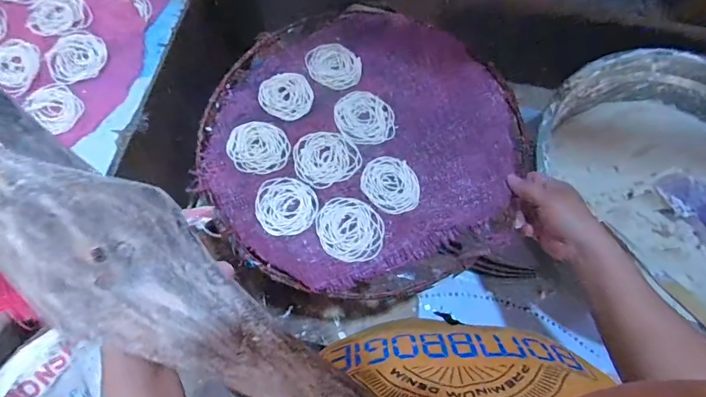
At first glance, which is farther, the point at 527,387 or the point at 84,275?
the point at 527,387

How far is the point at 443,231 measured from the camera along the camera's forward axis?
487 millimetres

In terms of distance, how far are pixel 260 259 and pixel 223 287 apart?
0.284 metres

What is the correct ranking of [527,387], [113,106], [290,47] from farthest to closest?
[290,47], [113,106], [527,387]

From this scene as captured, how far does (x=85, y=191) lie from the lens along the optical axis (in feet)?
0.611

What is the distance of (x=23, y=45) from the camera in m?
0.536

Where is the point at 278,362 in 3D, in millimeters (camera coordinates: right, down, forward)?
(-33, 72, 185)

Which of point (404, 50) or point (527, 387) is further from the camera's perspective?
point (404, 50)

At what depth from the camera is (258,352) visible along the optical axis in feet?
0.605

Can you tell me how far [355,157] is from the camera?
0.525m

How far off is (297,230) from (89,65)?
1.066 feet

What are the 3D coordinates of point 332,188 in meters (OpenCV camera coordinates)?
(-0.024, -0.011, 0.507)

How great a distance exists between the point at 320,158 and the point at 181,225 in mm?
336

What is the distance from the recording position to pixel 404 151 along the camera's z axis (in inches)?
20.97

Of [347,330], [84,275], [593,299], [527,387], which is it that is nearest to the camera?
[84,275]

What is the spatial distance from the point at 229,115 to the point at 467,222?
1.031 feet

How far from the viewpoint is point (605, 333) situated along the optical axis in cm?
45.5

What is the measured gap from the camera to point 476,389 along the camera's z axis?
1.015 ft

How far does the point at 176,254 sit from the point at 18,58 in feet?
1.668

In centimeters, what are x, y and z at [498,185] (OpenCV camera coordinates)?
(16.9, -1.5, 50.6)

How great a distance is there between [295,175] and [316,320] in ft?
0.819

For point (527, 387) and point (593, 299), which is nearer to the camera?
point (527, 387)

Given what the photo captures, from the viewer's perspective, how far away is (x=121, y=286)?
17.8 centimetres
